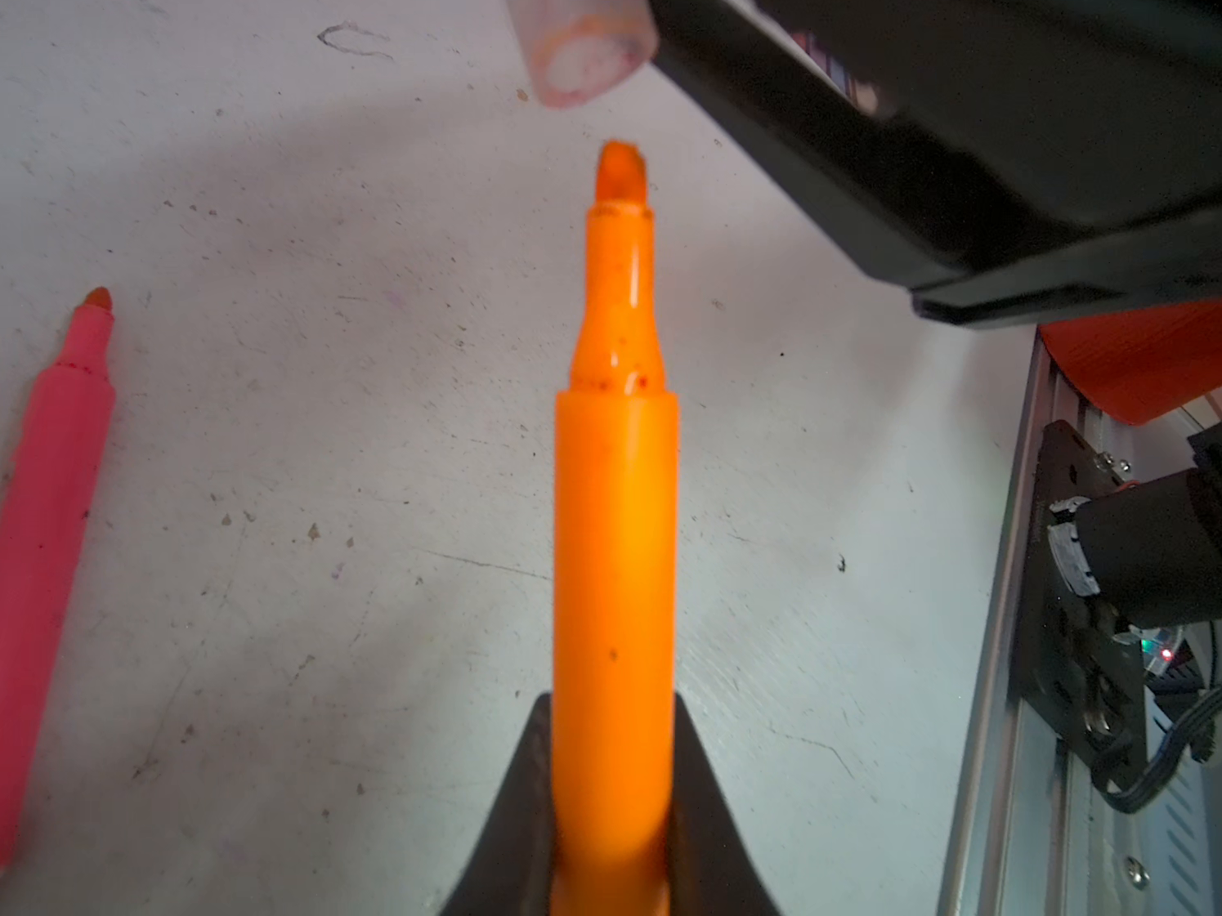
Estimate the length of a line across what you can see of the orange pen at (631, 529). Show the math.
Real span ~ 1.4 cm
Edge pixels: (555, 528), (675, 530)
Span in pixels = sqrt((675 - 555)**2 + (530 - 528)**2) = 120 px
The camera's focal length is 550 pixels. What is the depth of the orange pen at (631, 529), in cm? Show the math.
Distance = focal length * real span / span in pixels = 550 * 1.4 / 120 = 6.4 cm
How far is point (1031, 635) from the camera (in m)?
0.249
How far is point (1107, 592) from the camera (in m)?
0.266
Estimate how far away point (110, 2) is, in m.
0.191
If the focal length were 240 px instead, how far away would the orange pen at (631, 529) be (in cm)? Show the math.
Distance = focal length * real span / span in pixels = 240 * 1.4 / 120 = 2.8 cm
